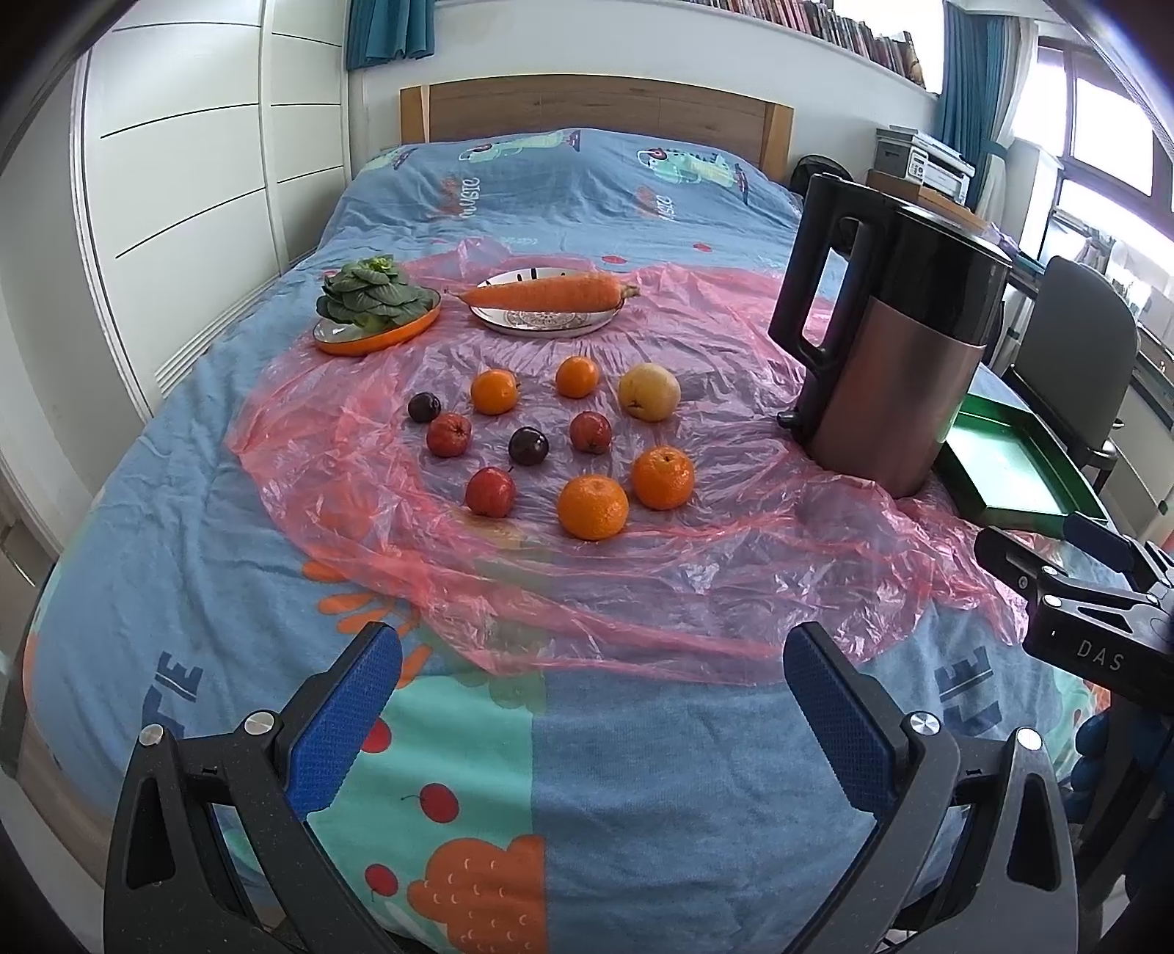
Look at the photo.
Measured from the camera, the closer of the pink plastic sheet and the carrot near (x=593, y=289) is the pink plastic sheet.
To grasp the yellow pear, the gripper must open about 2.0 inches.
